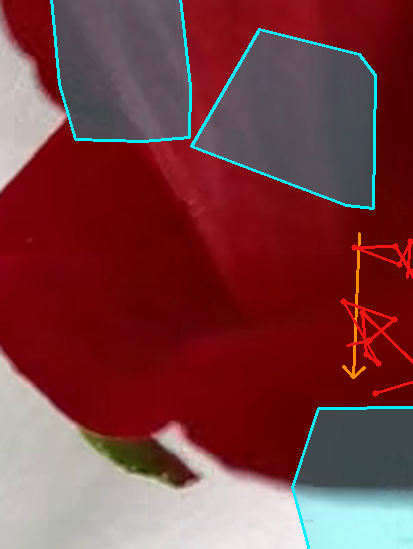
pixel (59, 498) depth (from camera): 10.4 cm
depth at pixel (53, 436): 10.2 cm
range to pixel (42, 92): 9.4 cm
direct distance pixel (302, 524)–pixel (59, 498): 3.2 cm
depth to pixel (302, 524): 10.4 cm
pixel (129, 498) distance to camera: 10.4 cm
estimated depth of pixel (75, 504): 10.4 cm
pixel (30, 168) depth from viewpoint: 9.4 cm
